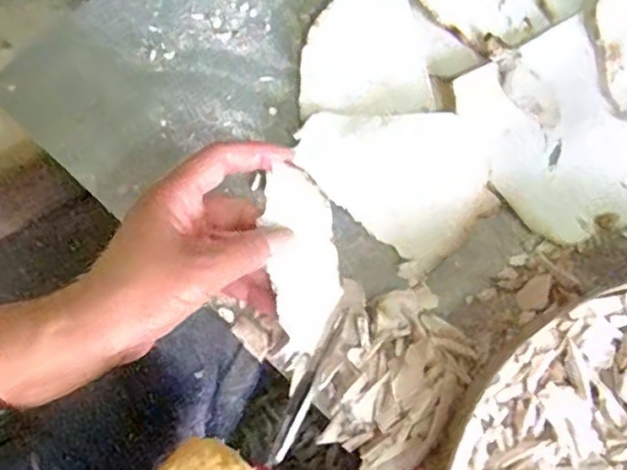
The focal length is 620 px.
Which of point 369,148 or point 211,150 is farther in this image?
point 369,148

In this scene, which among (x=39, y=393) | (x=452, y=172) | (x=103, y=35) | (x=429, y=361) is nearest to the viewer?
(x=39, y=393)

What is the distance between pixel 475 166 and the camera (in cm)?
40.4

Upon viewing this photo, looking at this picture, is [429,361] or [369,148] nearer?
[429,361]

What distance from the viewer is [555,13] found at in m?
0.437

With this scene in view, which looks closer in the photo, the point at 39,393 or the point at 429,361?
the point at 39,393

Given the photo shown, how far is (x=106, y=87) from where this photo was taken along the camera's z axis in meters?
0.443

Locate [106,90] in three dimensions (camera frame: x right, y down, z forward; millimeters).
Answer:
(-147, -103, 443)

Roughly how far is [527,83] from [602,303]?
0.153 m

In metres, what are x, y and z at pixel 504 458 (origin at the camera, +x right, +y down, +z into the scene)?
(0.107, 0.125, 0.349)

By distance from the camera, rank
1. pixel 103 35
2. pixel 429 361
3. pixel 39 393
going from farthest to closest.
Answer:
pixel 103 35
pixel 429 361
pixel 39 393

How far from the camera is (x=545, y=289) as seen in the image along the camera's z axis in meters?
0.392

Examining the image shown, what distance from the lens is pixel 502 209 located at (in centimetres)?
41.1

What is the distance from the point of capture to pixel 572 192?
0.405 metres

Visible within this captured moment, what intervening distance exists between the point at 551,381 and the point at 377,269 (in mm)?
121

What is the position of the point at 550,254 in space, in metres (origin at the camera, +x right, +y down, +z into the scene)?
(0.152, 0.013, 0.400)

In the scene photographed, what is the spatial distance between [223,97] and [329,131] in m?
0.081

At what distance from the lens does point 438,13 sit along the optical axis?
437 millimetres

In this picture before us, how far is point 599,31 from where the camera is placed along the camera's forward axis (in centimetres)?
41.7

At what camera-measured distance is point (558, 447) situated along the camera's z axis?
0.350 meters

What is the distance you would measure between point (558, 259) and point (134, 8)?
34.9 cm

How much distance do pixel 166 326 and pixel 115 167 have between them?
171 millimetres

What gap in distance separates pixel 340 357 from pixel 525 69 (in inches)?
9.00
